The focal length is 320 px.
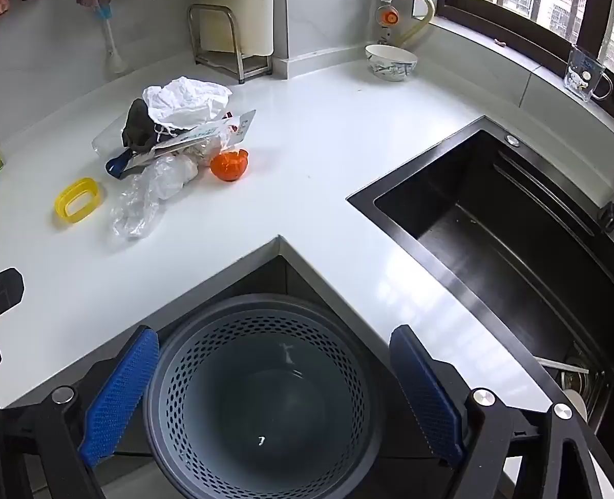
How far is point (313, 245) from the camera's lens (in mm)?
333

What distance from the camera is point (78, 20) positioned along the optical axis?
393 mm

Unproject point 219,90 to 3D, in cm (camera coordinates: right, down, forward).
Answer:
(-12.3, -23.5, 40.7)

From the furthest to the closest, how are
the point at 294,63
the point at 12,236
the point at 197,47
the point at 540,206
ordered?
the point at 197,47
the point at 294,63
the point at 540,206
the point at 12,236

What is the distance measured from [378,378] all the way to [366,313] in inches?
3.30

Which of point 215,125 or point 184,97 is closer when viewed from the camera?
point 215,125

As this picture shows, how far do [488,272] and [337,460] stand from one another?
17.82 inches

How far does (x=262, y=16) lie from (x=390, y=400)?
59.9cm

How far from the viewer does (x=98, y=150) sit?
374 millimetres

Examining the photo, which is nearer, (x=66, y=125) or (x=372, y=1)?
(x=66, y=125)

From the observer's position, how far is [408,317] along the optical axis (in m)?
0.287

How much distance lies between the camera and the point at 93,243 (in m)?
0.322

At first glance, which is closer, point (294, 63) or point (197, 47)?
point (294, 63)

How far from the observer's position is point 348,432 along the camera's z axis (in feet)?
1.187

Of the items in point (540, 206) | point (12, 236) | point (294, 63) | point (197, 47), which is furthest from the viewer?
point (197, 47)

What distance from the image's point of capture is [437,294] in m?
0.302

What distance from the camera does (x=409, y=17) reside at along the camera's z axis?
57.7 cm

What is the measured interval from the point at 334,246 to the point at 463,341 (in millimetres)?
167

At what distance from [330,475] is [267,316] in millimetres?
215

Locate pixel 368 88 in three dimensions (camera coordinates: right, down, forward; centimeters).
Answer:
(13.1, -32.3, 57.0)

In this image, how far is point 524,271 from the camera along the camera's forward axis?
562mm

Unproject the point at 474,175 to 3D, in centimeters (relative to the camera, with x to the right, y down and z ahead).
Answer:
(35.4, -15.3, 58.0)

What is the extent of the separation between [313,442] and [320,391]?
0.303ft
